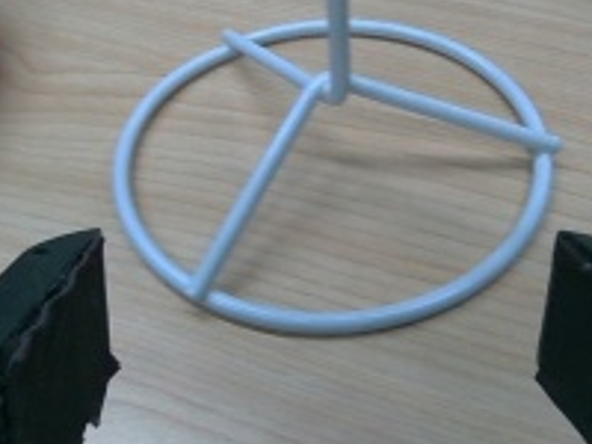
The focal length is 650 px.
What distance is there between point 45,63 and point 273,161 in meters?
0.128

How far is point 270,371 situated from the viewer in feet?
0.519

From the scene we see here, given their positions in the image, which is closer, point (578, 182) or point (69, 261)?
point (69, 261)

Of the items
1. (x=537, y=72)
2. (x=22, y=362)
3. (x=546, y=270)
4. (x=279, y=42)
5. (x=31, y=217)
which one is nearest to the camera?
(x=22, y=362)

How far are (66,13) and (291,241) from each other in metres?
0.164

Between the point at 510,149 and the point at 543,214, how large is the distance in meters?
0.027

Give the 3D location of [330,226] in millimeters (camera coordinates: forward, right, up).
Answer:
(187, 10, -1)

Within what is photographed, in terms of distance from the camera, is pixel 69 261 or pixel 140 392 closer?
pixel 69 261

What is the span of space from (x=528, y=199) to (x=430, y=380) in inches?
2.48

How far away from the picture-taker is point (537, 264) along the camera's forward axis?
0.568 feet

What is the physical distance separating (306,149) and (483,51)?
3.13 inches

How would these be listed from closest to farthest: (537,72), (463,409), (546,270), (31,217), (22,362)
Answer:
(22,362) < (463,409) < (546,270) < (31,217) < (537,72)

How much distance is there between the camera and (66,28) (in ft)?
0.873

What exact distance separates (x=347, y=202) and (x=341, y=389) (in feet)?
0.195

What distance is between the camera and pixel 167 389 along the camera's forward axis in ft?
0.514

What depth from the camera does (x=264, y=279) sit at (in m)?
0.176

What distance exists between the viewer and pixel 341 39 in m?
0.163

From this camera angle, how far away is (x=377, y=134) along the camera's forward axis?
0.210 metres

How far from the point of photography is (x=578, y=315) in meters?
0.091

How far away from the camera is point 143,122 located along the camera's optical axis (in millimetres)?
217

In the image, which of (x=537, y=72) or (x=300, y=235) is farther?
(x=537, y=72)

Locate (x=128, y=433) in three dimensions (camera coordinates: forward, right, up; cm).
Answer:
(15.0, -4.0, -5.0)

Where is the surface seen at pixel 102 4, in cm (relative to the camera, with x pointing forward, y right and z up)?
(27.7, -8.4, 9.5)
